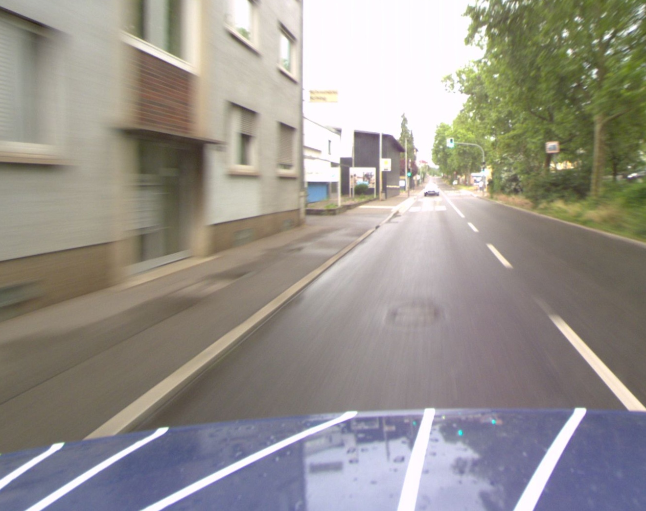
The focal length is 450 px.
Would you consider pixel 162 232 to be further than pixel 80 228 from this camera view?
Yes

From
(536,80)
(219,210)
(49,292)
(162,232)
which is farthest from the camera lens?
(536,80)

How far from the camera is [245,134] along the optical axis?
11.2 metres

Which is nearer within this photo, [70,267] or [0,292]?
[0,292]

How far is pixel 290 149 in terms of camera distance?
567 inches

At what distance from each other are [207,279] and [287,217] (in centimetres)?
616

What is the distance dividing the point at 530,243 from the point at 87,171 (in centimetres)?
917

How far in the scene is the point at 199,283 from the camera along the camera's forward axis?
8.13m

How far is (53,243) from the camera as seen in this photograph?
6218 mm

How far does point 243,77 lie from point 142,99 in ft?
11.9

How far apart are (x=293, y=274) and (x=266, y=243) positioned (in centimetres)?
413

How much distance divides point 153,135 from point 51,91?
2134 mm

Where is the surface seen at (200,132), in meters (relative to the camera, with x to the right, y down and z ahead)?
(-2.22, -2.38, 9.04)

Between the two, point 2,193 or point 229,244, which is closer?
point 2,193

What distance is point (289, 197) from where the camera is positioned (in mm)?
14299

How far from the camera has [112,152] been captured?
6949mm

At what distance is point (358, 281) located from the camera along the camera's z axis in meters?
7.90

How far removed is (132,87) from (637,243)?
1038 cm

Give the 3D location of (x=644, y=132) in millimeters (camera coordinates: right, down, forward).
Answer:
(13868, -5159, 16230)

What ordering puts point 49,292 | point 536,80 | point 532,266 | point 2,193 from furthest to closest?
1. point 536,80
2. point 532,266
3. point 49,292
4. point 2,193

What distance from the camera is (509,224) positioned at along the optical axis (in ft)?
50.2

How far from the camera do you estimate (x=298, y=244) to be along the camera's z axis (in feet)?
40.1

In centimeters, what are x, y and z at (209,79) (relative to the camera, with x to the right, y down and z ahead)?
(-216, -350, 919)
